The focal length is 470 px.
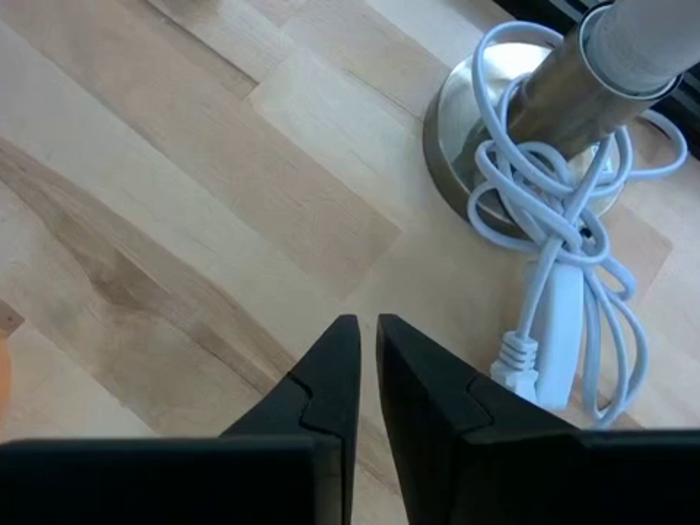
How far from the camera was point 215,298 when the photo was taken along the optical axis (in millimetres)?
198

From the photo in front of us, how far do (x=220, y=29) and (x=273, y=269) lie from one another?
12.2 centimetres

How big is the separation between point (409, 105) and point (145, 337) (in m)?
0.162

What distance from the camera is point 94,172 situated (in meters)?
0.202

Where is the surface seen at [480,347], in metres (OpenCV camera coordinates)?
(0.057, 0.038, 0.214)

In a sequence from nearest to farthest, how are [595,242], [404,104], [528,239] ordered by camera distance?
1. [595,242]
2. [528,239]
3. [404,104]

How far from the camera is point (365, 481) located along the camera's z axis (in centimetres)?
19.2

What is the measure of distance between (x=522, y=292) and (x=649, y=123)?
12.2 centimetres

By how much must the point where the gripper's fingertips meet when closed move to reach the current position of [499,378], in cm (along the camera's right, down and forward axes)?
(5.2, 2.7, 7.8)

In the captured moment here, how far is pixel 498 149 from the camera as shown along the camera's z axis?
188 millimetres

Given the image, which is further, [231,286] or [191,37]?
[191,37]

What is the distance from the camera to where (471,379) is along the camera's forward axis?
0.241 feet

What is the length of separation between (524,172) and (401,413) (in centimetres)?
12.9

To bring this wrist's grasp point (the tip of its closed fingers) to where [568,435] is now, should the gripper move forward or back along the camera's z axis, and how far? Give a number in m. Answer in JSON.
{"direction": "back", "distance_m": 0.073}

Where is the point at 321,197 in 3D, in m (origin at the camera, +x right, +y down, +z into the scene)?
(-0.013, -0.030, 0.217)

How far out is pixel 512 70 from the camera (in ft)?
0.737

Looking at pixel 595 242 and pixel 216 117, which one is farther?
pixel 216 117

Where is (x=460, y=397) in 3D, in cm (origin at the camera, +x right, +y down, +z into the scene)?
(1.5, 1.9, 6.7)

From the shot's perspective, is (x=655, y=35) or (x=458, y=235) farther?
(x=458, y=235)

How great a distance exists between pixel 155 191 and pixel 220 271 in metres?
0.046

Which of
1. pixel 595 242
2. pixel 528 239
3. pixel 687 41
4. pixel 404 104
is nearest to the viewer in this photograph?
pixel 687 41

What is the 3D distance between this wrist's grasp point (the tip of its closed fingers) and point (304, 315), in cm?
9.7

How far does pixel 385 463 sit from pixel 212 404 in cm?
7.4

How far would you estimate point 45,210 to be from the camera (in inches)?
7.65

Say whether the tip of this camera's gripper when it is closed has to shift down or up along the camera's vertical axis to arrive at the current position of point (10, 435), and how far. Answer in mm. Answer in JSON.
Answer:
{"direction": "down", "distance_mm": 47}

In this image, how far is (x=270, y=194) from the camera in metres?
0.213

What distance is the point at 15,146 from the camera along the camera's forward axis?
0.198 metres
